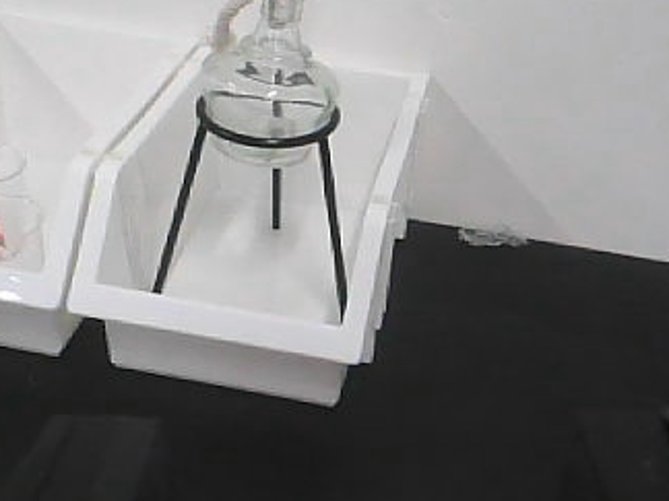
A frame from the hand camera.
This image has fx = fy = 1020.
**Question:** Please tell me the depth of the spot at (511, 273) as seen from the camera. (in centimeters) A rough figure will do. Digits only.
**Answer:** 69

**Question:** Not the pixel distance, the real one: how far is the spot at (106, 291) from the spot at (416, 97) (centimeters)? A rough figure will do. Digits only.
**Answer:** 24

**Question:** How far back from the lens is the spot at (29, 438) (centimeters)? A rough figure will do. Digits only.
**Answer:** 53

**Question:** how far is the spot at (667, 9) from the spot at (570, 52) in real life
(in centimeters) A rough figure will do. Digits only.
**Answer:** 6

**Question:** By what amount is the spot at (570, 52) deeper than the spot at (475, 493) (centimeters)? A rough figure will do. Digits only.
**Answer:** 13

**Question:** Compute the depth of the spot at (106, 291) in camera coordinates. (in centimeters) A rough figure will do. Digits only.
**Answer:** 53

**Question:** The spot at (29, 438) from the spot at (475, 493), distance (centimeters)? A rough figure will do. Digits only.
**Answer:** 23

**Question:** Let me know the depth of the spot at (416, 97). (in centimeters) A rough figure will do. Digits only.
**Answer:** 65

